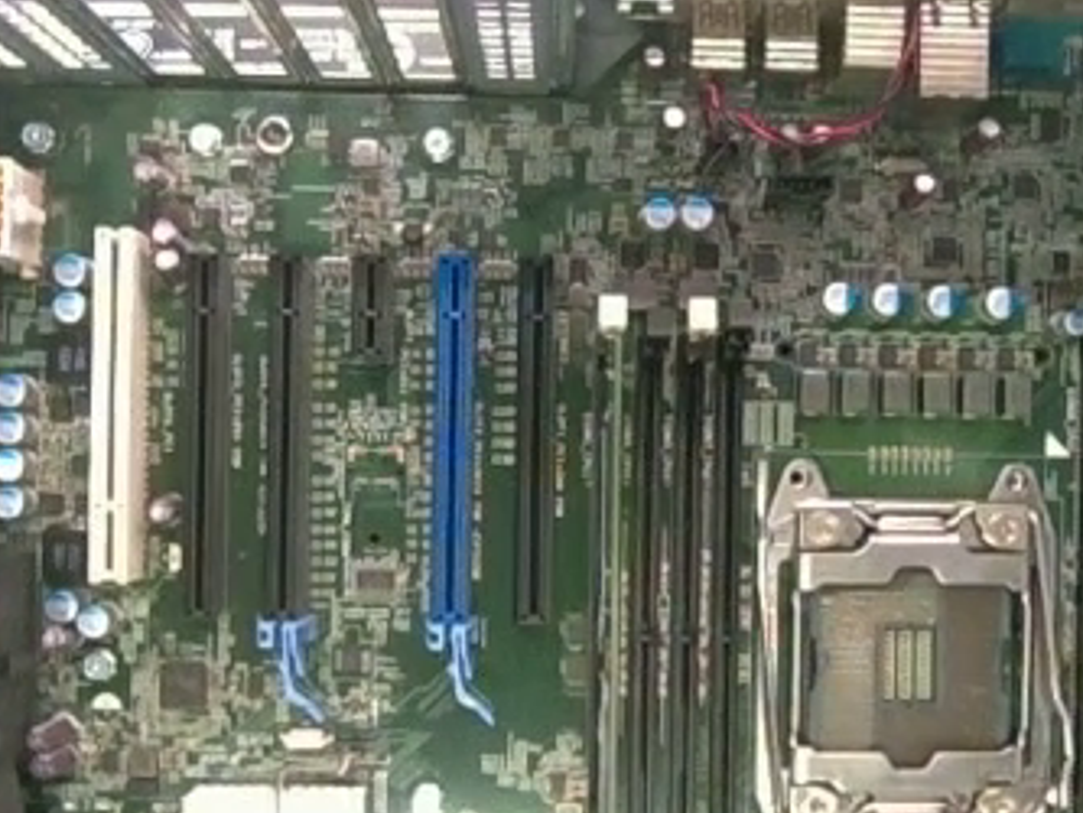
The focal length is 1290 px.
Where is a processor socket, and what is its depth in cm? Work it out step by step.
Location: (909, 684)
Endpoints: (759, 663), (1058, 663)
Span in the image = 1058 − 759 = 299 px
Actual span ≈ 7.9 cm
Distance from the camera = focal length × actual span / span in the image = 1290 × 7.9 / 299 = 34.1 cm
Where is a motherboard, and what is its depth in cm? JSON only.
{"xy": [534, 489], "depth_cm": 32.9}
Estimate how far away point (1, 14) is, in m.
0.276
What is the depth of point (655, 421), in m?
0.330
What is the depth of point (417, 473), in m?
0.329
